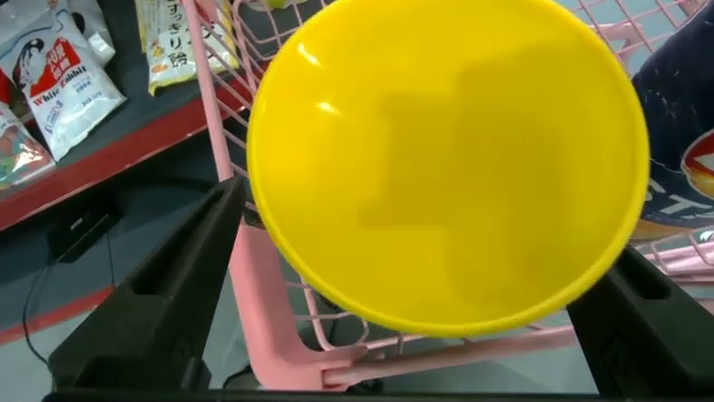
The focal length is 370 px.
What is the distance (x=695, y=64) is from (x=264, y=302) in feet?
0.55

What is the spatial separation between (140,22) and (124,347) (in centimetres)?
55.7

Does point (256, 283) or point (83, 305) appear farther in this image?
point (83, 305)

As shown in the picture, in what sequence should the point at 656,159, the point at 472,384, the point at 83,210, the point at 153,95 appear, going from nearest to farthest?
the point at 656,159, the point at 153,95, the point at 472,384, the point at 83,210

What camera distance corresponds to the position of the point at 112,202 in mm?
968

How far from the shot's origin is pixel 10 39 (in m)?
0.50

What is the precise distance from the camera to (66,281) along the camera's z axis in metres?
0.98

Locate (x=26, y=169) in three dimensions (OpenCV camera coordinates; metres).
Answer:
(-0.469, -0.052, 0.510)

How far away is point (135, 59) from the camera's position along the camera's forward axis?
497 mm

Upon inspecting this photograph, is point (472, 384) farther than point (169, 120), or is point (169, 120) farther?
point (472, 384)

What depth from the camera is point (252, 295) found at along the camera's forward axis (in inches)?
6.26

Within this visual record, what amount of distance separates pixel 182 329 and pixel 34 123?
62.4cm

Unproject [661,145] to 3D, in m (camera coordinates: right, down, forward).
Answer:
(0.098, -0.020, 0.118)

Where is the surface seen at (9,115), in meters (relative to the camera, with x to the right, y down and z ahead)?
(-0.480, -0.125, 0.497)

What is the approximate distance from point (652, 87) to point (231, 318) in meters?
0.98

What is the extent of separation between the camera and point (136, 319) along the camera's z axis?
70mm

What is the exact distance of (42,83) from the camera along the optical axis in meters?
0.49

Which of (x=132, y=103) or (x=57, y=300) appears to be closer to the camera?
(x=132, y=103)

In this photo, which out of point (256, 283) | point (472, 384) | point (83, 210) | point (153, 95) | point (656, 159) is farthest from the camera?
point (83, 210)

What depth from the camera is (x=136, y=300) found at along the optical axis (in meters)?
0.07

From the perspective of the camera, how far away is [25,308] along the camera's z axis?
1.00 metres

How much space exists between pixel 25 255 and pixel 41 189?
706 mm

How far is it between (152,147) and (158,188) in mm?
485
